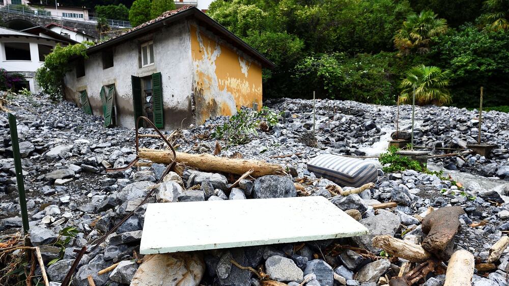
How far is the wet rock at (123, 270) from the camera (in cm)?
196.7
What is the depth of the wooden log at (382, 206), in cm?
307.8
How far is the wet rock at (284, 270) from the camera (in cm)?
191.8
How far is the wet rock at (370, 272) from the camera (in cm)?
202.0
